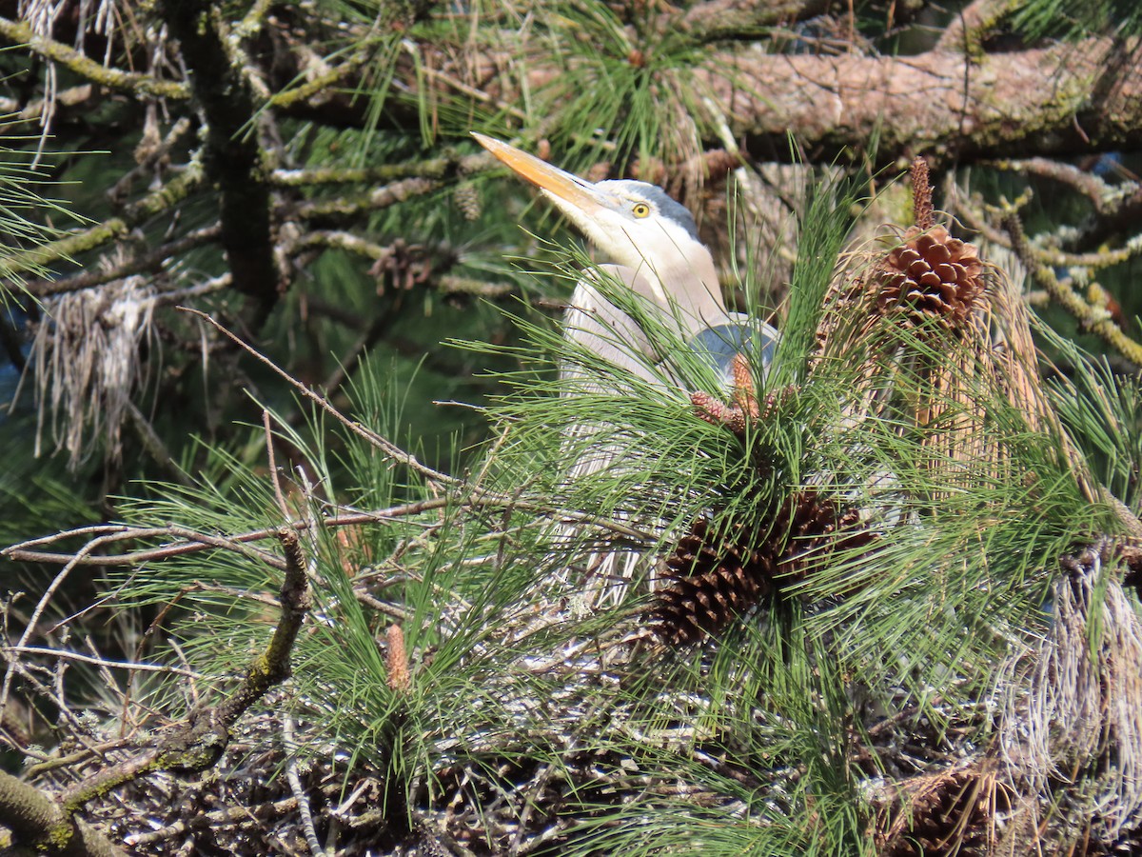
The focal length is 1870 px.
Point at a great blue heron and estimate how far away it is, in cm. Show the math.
Position in the image: (651, 278)
Opposite edges: (603, 182), (627, 572)
Size in pixels = √((627 - 603)² + (572 - 182)²) = 391 px
Real size ≈ 33.0 cm
Distance from the camera = focal length · real size / size in pixels = 1870 · 33.0 / 391 = 157.8 cm
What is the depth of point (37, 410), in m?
1.82
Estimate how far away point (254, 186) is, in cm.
159.7
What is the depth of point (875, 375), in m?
1.13
